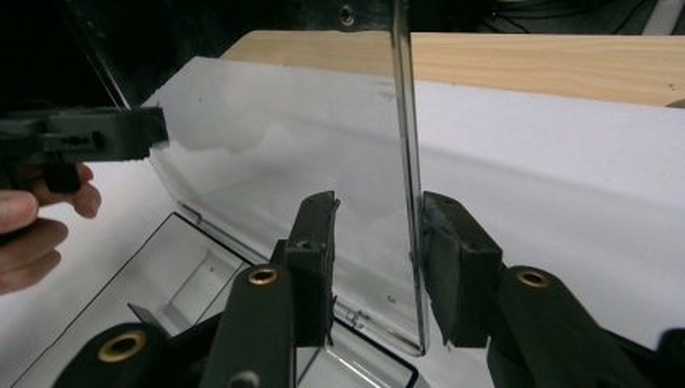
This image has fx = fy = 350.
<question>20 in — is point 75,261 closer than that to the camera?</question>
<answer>Yes.</answer>
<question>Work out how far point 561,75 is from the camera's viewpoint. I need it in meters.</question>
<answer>0.265 m.</answer>
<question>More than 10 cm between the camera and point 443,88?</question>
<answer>Yes.</answer>
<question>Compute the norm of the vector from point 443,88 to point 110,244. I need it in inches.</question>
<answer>The distance is about 12.4 in.</answer>
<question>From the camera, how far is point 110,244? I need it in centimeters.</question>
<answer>It's 31.1 cm away.</answer>
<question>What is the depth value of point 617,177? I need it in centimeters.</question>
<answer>The camera is 17.9 cm from point 617,177.</answer>
